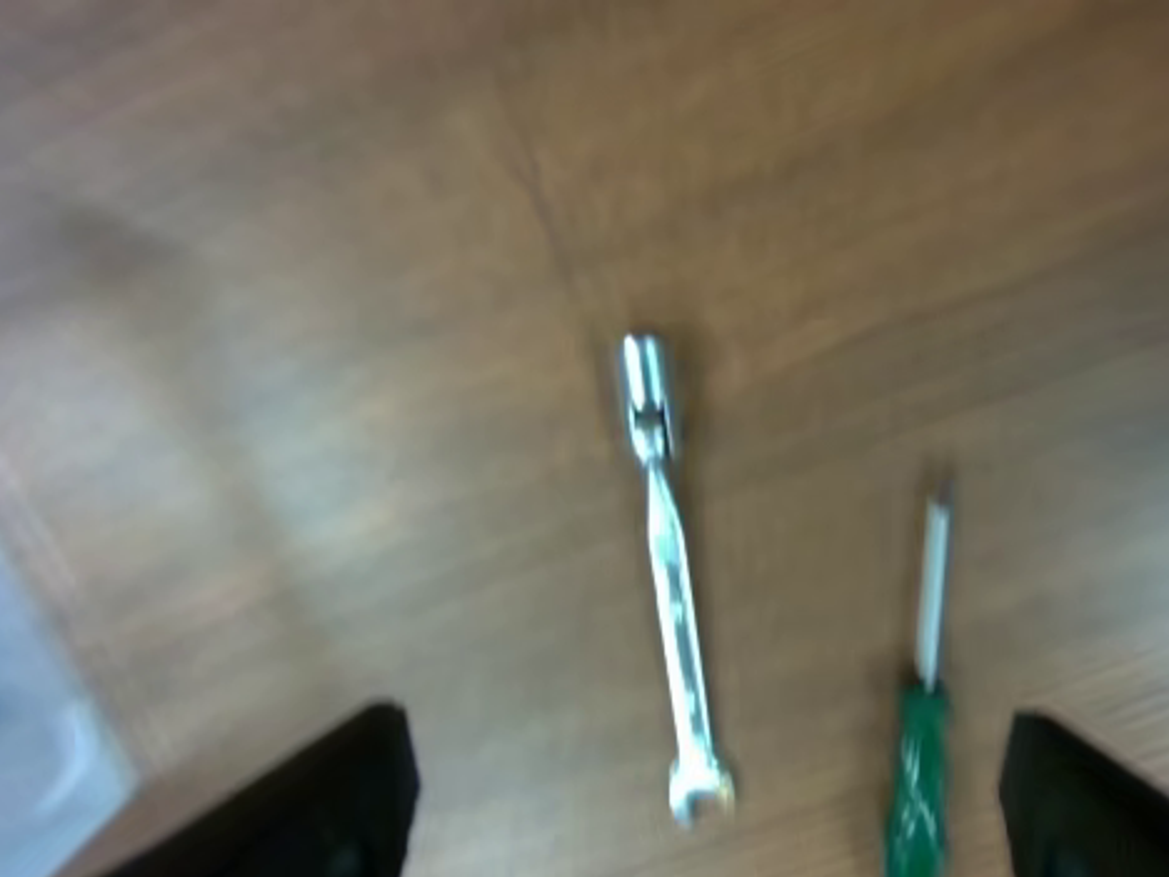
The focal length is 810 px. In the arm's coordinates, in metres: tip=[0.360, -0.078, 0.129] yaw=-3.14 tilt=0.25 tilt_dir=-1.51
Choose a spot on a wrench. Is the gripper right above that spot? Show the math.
Wrench: pixel (700, 778)
Where the gripper would land: (717, 479)
Error right in the picture: about -0.004 m
Error up in the picture: about -0.094 m
Picture right, in the arm's axes = (cos(yaw), sin(yaw)) = (cos(-3.14), sin(-3.14)) = (-1.000, -0.002)
Picture up, in the arm's axes = (-sin(yaw), cos(yaw)) = (0.002, -1.000)
Move = error right * picture right + error up * picture up = -0.004 * (-1.000, -0.002) + (-0.094) * (0.002, -1.000) = (0.004, 0.094) m
Target = tip + move = (0.360, -0.078) + (0.004, 0.094) = (0.364, 0.016) m
Length of the move = sqrt(0.004^2 + 0.094^2) = 0.094 m
Lined up (within 0.02 m)? 0.094 >= 0.02, so no
